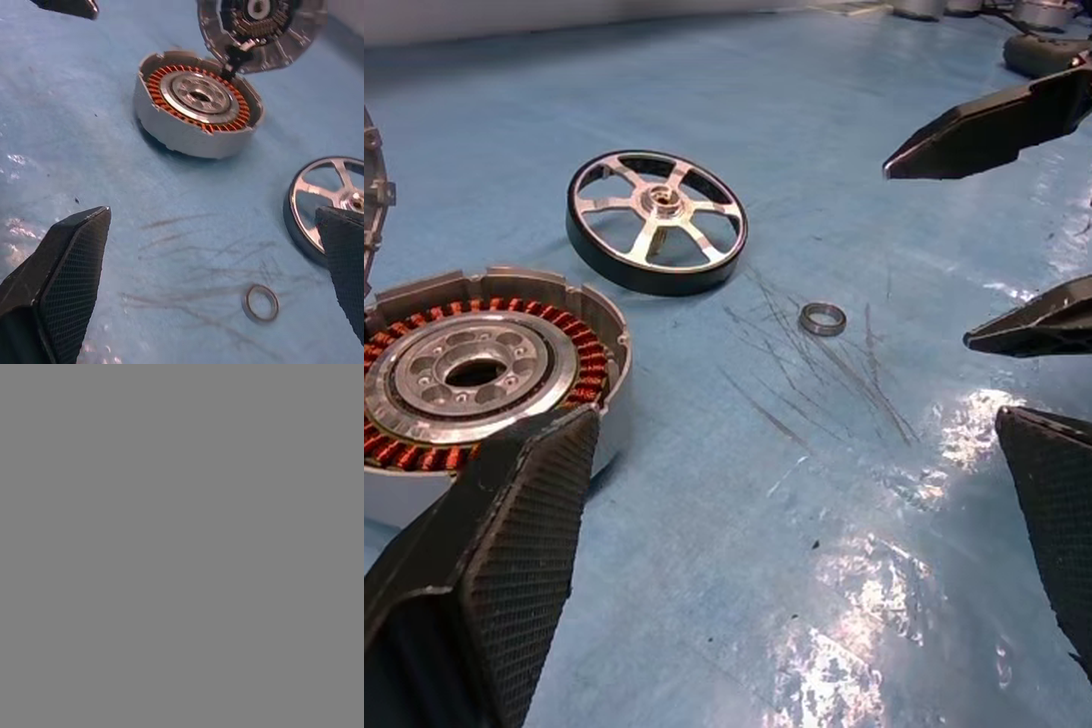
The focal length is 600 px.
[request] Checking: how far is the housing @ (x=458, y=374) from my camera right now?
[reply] approx. 18.1 cm
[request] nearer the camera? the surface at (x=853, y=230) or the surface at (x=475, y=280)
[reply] the surface at (x=475, y=280)
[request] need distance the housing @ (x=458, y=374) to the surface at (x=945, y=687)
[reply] approx. 15.8 cm
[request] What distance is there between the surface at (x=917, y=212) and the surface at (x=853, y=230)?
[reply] approx. 5.3 cm
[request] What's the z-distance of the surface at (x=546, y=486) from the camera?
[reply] approx. 8.3 cm
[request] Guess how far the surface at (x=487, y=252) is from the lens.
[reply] approx. 27.7 cm
